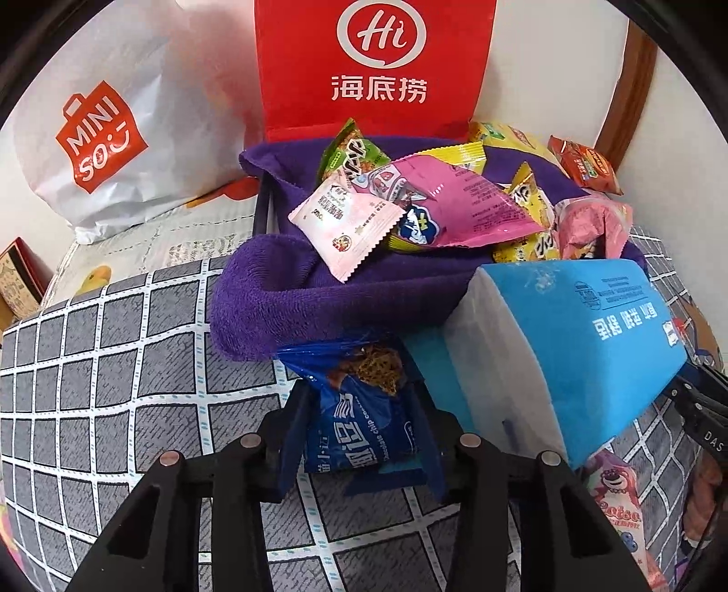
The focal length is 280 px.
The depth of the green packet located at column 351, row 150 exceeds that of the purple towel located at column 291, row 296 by 6.7cm.
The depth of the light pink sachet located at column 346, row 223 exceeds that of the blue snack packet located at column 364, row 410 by 4.8cm.
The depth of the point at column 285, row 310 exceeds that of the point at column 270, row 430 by 3.1cm.
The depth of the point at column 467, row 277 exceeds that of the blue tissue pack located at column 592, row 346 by 4.3cm.
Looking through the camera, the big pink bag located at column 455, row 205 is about 13.4cm away.
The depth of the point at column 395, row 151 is 24.8cm.
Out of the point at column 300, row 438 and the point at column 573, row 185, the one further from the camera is the point at column 573, row 185.
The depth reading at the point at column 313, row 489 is 10.0cm.
